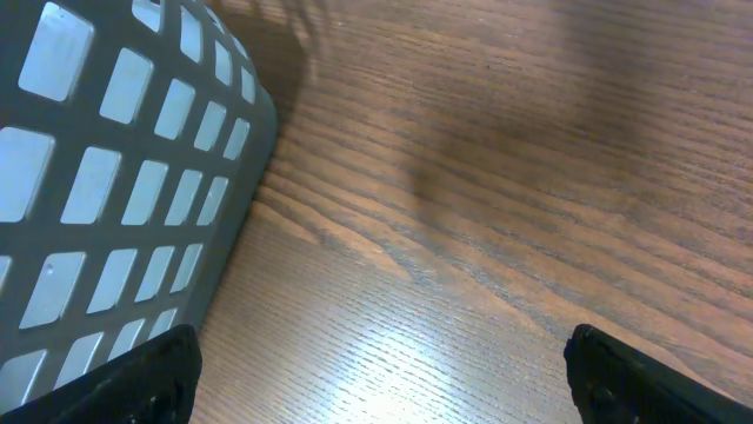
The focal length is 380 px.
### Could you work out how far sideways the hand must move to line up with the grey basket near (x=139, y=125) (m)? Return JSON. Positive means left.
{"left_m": 0.078}

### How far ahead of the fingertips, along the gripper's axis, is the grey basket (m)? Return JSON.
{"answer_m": 0.053}

